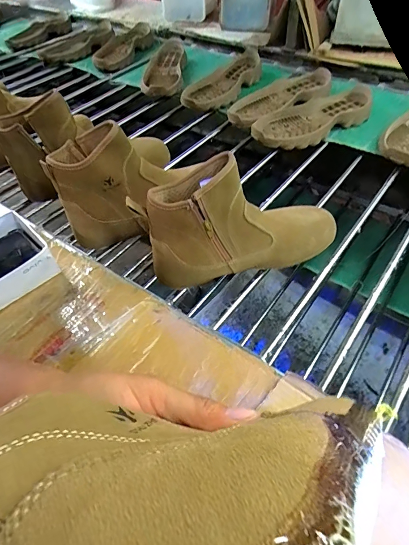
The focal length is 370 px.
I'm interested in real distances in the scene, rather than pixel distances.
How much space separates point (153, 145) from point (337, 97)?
0.42m

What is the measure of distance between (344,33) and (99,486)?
1.09 metres

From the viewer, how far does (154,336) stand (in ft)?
1.34

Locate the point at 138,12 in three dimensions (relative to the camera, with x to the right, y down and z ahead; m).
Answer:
(-0.213, -0.838, 1.193)

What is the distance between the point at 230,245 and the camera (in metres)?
0.46

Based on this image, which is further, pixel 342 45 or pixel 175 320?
pixel 342 45

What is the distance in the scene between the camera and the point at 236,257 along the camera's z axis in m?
0.47

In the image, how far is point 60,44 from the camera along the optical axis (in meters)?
1.05

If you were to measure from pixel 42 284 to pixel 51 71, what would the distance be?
828 mm

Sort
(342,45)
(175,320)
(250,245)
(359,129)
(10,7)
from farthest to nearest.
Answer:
1. (10,7)
2. (342,45)
3. (359,129)
4. (250,245)
5. (175,320)

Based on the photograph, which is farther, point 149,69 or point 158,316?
point 149,69

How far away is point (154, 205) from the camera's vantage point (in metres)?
0.41

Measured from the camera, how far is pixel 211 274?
0.47 m

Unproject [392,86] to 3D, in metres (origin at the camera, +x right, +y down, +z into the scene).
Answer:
(0.446, -0.441, 0.885)

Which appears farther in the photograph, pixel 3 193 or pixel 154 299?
pixel 3 193

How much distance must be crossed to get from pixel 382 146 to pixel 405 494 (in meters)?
0.58

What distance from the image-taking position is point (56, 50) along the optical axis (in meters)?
1.02

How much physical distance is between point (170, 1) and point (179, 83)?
441 mm

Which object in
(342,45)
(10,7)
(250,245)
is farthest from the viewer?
(10,7)

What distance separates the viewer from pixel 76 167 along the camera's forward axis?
0.47 meters

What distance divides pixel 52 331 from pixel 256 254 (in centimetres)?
26.5

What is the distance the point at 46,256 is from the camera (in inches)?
17.59

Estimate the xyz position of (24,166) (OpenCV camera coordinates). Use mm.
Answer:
(-276, -162, 560)
